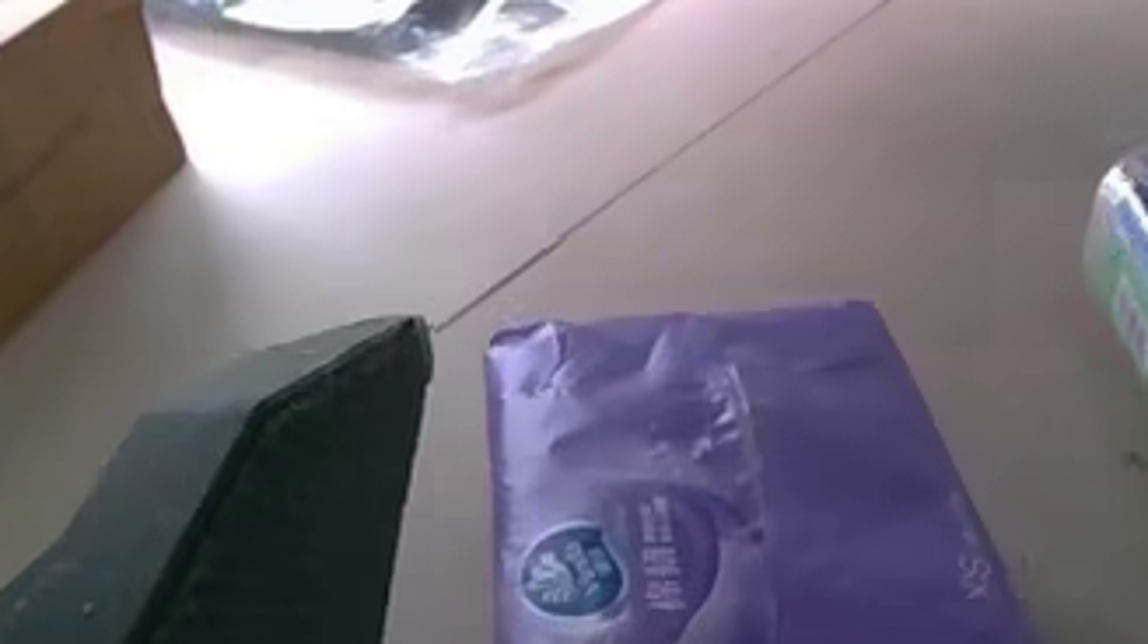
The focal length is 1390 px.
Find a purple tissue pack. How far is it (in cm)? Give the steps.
Location: (764, 642)
Endpoints: (500, 627), (1017, 596)
Span in the image = √((1017 − 500)² + (627 − 596)²) = 518 px
True span ≈ 8.1 cm
Depth = focal length × true span / span in the image = 1390 × 8.1 / 518 = 21.7 cm
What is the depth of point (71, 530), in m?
0.066
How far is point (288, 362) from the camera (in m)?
0.085
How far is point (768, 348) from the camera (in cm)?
27.3
